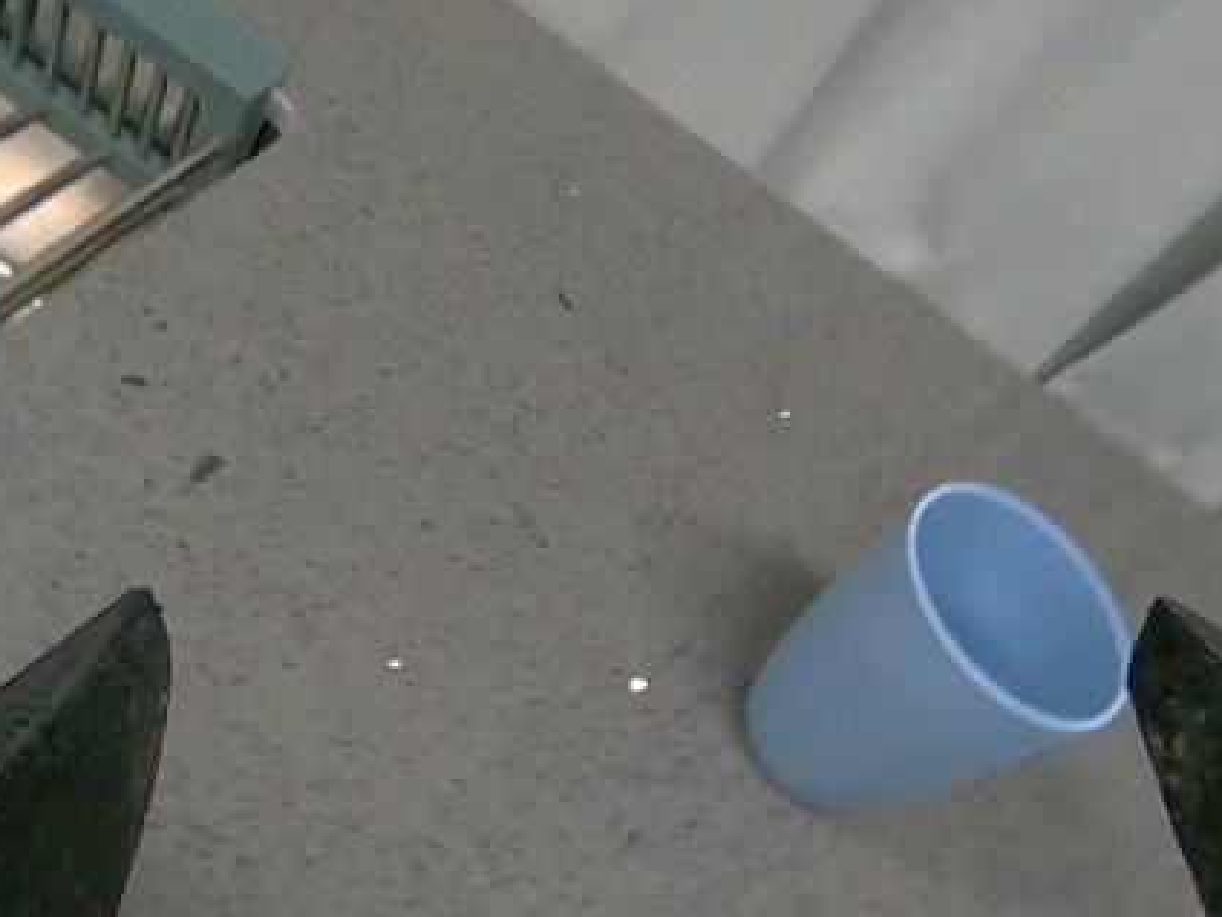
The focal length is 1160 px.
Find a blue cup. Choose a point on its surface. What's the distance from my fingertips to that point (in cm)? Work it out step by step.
Where the fingertips would meet: pixel (652, 636), depth ~ 10.2 cm
Blue cup: pixel (912, 699), depth ~ 31.9 cm
Forward = object depth - fingertip depth = 31.9 - 10.2 = 21.7 cm
Right of the fingertips ~ 9.4 cm
Down from the fingertips ~ 5.7 cm
Total distance = sqrt(forward**2 + right**2 + down**2) = sqrt(21.7**2 + 9.4**2 + 5.7**2) = 24.3 cm
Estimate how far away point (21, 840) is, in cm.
7.6
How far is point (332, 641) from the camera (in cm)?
34.5
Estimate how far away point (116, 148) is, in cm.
48.9
